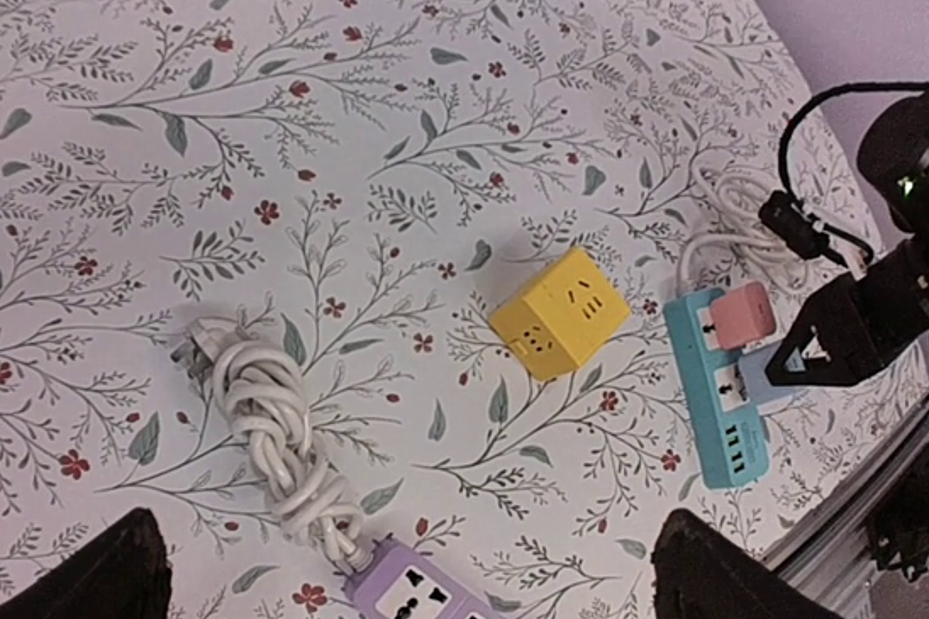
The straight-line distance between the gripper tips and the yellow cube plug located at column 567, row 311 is 27cm.
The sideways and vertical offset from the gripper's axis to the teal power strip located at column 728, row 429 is 24cm right and 19cm down.
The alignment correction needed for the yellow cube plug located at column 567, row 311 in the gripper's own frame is 10cm right and 9cm down.
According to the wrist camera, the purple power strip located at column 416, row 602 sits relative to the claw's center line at 21cm down.
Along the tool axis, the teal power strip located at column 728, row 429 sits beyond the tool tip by 23cm.
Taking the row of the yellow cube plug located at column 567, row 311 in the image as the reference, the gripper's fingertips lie below it.
